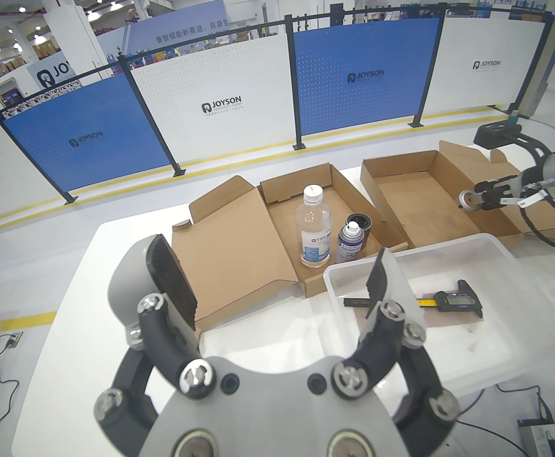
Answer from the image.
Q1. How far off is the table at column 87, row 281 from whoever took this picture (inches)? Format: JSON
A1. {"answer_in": 20.4}

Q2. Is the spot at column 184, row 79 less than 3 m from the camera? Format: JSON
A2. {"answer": true}

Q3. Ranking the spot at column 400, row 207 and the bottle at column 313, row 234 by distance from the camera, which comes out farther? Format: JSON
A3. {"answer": "spot at column 400, row 207"}

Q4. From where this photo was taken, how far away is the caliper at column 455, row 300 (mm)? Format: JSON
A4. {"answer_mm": 345}

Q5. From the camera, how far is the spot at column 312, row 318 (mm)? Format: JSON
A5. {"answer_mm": 381}

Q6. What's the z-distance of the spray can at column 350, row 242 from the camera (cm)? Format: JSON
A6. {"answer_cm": 36.6}

